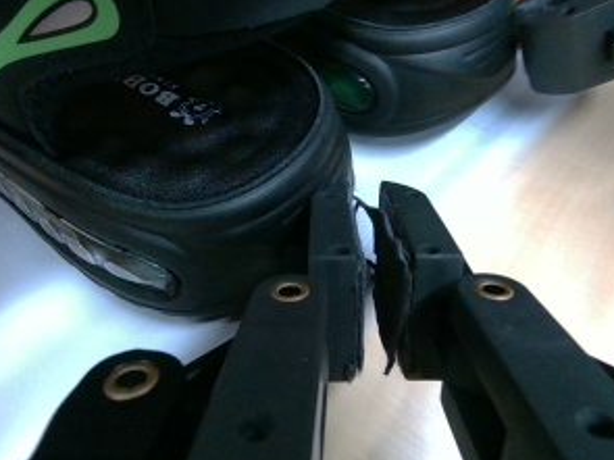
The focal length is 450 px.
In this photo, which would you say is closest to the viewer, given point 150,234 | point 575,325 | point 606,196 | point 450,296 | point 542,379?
point 542,379

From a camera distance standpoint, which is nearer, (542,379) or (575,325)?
(542,379)

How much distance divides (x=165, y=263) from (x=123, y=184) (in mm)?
18

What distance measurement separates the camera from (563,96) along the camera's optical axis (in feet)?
0.557

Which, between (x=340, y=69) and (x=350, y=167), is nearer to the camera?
(x=350, y=167)

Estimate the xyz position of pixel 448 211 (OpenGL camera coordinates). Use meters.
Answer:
(0.044, 0.006, -0.137)

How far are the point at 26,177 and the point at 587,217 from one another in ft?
0.505

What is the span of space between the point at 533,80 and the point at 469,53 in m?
0.022

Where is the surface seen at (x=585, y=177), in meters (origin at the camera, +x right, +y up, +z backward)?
(0.095, 0.018, -0.148)

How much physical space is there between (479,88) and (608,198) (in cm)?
6.1

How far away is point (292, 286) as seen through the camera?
72 mm

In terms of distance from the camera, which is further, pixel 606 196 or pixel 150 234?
pixel 606 196

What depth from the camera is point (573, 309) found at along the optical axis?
0.120 meters

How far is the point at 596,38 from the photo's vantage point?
4.28 inches

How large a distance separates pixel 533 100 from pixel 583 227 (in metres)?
0.058

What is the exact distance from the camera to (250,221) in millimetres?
93

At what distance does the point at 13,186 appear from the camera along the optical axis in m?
0.104

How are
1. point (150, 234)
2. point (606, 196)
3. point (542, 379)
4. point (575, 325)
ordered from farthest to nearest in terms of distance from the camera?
point (606, 196), point (575, 325), point (150, 234), point (542, 379)

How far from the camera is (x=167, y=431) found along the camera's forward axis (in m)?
0.053

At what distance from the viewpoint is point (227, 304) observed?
99mm

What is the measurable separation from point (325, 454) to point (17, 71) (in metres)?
0.096

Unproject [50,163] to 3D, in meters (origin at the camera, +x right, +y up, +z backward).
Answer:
(-0.052, 0.014, -0.095)

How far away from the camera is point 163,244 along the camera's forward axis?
94 millimetres
